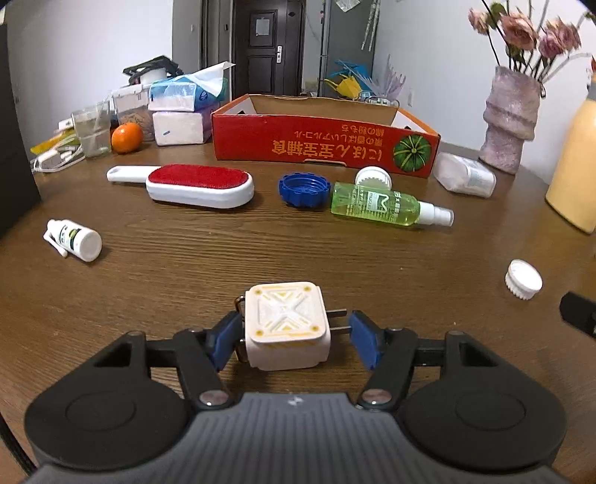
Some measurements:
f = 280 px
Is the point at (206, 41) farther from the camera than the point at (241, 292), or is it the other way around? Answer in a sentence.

For the point at (206, 41) versus the point at (241, 292), the deeper object is the point at (206, 41).

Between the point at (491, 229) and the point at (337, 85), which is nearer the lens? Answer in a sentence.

For the point at (337, 85) versus the point at (491, 229), closer to the camera is the point at (491, 229).

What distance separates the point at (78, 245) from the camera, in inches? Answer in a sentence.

Seen from the camera, the point at (78, 245) lies at a depth of 7.3 in.

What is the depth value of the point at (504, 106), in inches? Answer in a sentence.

In this image, the depth of the point at (504, 106) is roughly 16.2 in.

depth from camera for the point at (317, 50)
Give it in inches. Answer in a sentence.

Relative to the camera, the point at (317, 50) sits at a depth of 143.7 in.

